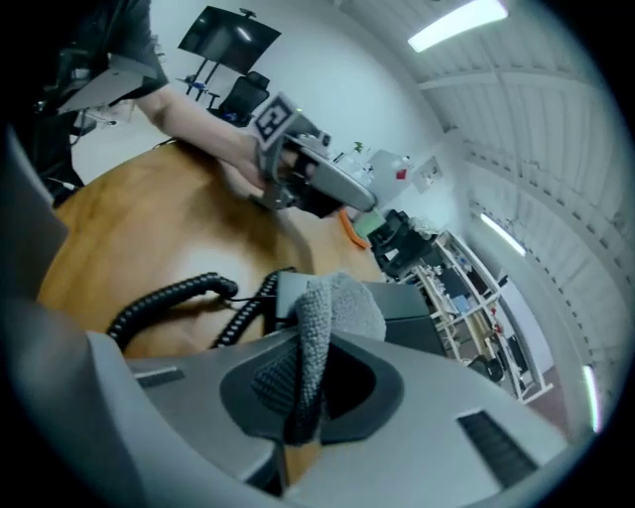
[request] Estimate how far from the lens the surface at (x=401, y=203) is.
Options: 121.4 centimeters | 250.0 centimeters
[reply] 250.0 centimeters
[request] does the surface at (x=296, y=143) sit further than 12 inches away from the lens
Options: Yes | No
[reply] No
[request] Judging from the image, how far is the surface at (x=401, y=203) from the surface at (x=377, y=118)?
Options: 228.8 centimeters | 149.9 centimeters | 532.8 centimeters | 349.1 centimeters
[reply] 149.9 centimeters
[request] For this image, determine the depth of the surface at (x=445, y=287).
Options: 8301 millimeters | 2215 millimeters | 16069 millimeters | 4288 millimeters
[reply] 2215 millimeters
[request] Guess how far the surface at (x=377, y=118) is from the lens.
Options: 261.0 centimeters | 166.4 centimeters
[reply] 166.4 centimeters
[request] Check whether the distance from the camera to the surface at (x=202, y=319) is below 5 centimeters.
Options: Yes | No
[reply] No
